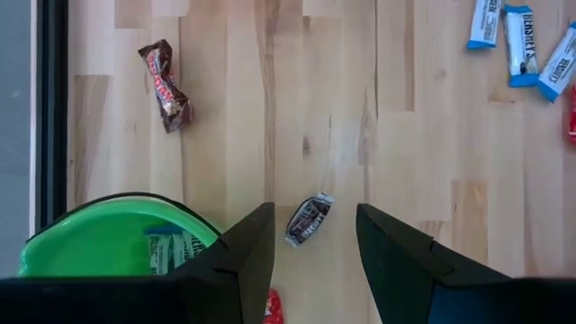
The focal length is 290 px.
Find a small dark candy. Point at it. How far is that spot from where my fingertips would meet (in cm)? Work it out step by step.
Where the fingertips would meet: at (317, 215), depth ~ 11.0 cm
Small dark candy: at (309, 218), depth ~ 32.2 cm
Ahead = object depth - fingertip depth = 32.2 - 11.0 = 21.2 cm
Right of the fingertips ~ 1.0 cm
Down from the fingertips ~ 4.0 cm
Straight-line distance = sqrt(ahead**2 + right**2 + down**2) = sqrt(21.2**2 + 1.0**2 + 4.0**2) = 21.6 cm
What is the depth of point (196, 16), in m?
0.336
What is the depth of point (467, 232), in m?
0.339
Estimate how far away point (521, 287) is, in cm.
4.0
